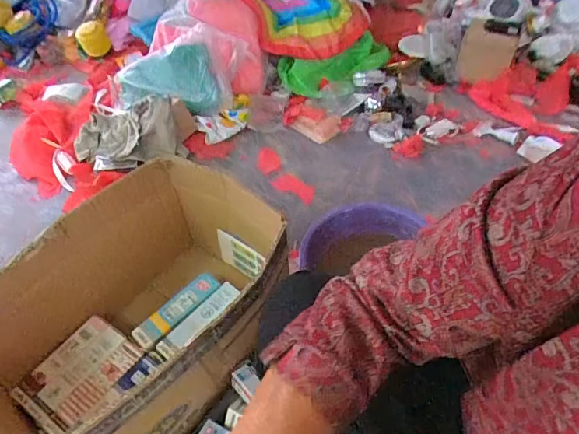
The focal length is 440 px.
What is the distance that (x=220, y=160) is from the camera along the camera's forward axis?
120.9 cm

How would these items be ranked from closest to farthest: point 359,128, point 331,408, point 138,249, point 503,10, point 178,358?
1. point 331,408
2. point 178,358
3. point 138,249
4. point 359,128
5. point 503,10

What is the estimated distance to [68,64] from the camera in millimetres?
1504

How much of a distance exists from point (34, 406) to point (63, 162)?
65.6cm

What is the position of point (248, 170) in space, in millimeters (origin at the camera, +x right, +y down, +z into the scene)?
(-110, -124, 1179)

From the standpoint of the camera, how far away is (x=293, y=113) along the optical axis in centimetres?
131.1

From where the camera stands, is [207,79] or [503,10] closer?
[207,79]

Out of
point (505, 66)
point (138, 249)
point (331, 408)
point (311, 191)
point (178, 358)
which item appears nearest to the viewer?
point (331, 408)

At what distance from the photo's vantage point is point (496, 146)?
4.148 ft

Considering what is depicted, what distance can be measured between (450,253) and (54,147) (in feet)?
3.930

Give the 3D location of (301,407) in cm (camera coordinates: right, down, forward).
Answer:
(0.8, 12.2, 28.2)

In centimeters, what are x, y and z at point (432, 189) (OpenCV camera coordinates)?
(38.4, -7.4, 118.2)

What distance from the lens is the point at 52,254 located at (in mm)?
733

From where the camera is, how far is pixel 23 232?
1060mm

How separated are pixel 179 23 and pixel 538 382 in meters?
1.405

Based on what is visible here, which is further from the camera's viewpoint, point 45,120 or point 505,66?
point 505,66

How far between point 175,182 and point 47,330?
0.346m

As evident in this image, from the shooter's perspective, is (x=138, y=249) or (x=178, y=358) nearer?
(x=178, y=358)

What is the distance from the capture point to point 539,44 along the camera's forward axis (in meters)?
1.592

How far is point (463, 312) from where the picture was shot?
268 mm

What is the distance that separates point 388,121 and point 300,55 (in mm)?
360

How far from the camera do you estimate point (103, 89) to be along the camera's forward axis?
4.502 ft

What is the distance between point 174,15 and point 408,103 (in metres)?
0.773
